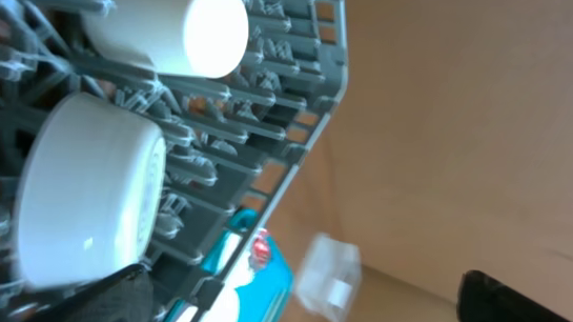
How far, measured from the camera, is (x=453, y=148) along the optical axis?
0.615 metres

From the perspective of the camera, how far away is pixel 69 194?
0.591 feet

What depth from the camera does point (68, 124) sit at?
0.181 metres

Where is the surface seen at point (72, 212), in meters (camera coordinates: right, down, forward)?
(-0.112, 0.027, 0.184)

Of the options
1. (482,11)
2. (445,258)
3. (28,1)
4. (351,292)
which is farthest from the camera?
(351,292)

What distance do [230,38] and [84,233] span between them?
0.473 ft

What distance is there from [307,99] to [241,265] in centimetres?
27.3

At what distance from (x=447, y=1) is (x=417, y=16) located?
0.144ft

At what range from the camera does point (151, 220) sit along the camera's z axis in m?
0.238

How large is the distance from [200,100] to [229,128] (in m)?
0.055

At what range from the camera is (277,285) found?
0.768 metres

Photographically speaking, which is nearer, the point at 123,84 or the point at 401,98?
the point at 123,84

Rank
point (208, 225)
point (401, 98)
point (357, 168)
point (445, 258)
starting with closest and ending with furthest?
point (208, 225) → point (401, 98) → point (357, 168) → point (445, 258)

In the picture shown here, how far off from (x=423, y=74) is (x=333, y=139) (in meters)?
0.297

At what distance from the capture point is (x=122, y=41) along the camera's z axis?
8.42 inches

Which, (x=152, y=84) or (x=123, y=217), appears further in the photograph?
(x=152, y=84)

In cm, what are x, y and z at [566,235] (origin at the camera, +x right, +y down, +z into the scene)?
(54.9, 14.6, 63.3)

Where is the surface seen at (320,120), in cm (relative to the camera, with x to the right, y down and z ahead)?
(4.6, -5.5, 46.1)

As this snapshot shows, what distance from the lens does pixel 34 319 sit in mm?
65

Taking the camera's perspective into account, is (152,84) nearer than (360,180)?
Yes

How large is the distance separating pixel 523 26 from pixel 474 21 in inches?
2.21

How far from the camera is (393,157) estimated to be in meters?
0.727

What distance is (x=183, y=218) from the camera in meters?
0.396
